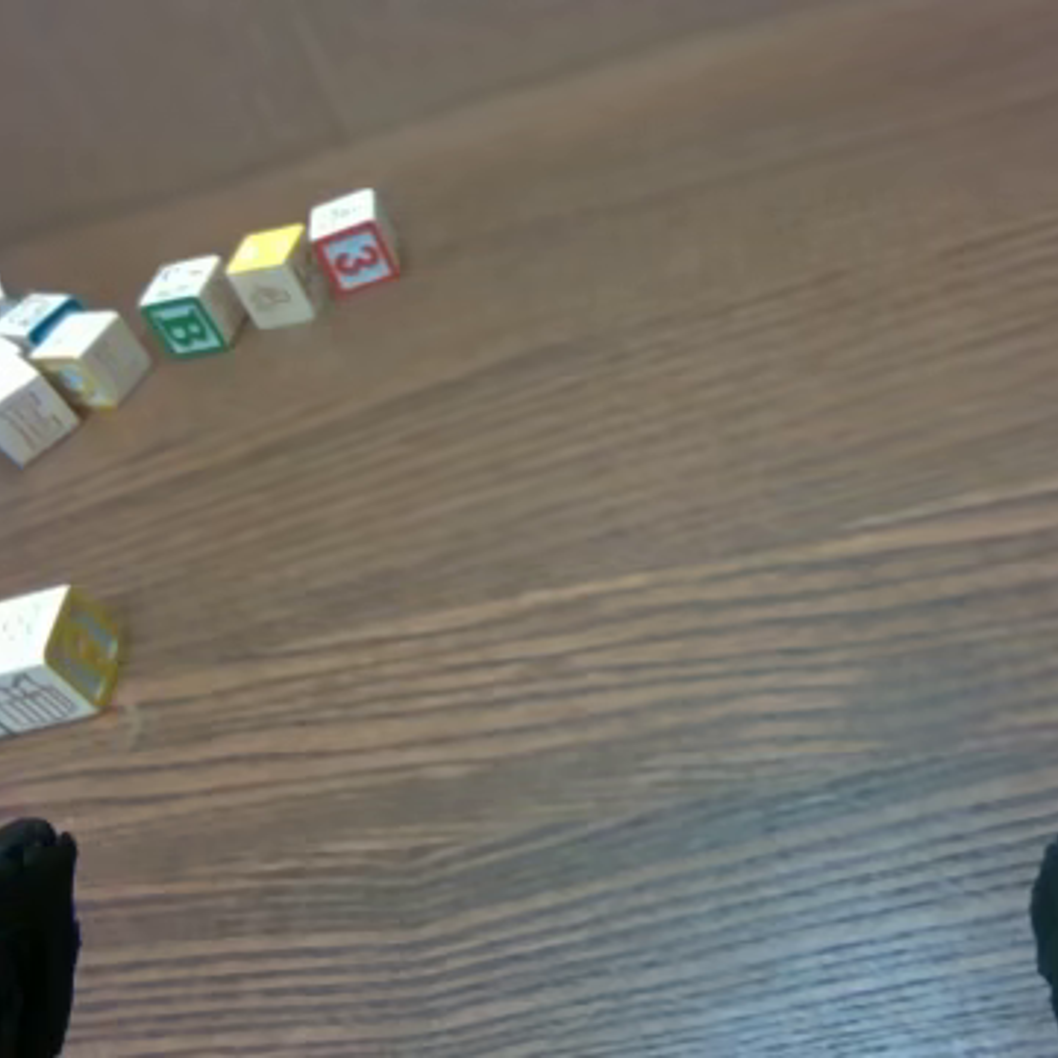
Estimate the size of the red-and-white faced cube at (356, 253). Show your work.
True span: about 3.8 cm
Opposite edges: (338, 201), (369, 286)
Apparent span = sqrt((369 - 338)^2 + (286 - 201)^2) = 90 px
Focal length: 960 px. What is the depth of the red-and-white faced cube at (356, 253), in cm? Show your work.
Depth = focal length * true span / apparent span = 960 * 3.8 / 90 = 40.5 cm
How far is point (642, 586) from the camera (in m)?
0.27
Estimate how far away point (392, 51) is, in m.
0.52
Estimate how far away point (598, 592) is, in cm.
26.8
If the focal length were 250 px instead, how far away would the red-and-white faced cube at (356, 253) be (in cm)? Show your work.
Depth = focal length * true span / apparent span = 250 * 3.8 / 90 = 10.6 cm
